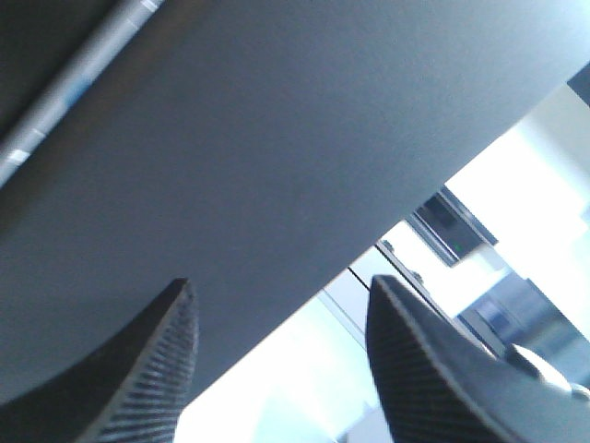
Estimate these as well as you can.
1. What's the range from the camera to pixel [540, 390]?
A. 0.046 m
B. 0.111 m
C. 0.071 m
C
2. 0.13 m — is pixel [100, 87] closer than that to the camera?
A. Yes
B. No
B
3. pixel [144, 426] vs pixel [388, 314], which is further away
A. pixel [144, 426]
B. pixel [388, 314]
B
